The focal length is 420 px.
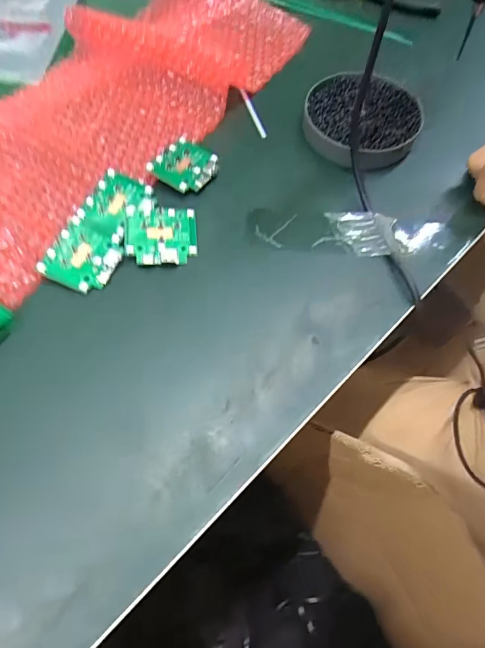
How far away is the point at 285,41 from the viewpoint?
47.6cm

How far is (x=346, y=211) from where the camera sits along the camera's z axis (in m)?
0.370

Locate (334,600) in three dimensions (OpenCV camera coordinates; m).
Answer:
(0.152, 0.457, 0.690)

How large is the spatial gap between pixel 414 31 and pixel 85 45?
388 mm

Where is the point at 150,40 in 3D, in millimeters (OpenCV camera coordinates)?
(-93, -285, 419)

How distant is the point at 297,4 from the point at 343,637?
2.964ft

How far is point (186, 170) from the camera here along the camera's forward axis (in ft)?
1.276

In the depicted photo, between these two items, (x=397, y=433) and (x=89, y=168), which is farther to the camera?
(x=397, y=433)

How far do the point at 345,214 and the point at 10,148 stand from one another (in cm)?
32.0

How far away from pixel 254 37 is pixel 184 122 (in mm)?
150

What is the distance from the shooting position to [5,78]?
456mm

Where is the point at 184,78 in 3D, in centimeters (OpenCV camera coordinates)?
(-5.9, -25.1, 42.5)

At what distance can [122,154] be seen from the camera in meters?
0.401

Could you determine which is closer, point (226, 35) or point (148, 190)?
point (148, 190)

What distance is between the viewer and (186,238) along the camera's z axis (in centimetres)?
35.9

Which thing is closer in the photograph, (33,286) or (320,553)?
(33,286)

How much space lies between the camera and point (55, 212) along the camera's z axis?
0.368 metres

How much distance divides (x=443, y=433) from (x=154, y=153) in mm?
450

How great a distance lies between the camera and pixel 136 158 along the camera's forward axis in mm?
396

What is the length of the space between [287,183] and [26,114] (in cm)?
27.0

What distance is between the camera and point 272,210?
1.242ft

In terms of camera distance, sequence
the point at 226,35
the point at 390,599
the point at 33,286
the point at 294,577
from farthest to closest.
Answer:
the point at 294,577 > the point at 390,599 > the point at 226,35 > the point at 33,286

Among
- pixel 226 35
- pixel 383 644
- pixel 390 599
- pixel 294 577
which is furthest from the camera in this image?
pixel 294 577
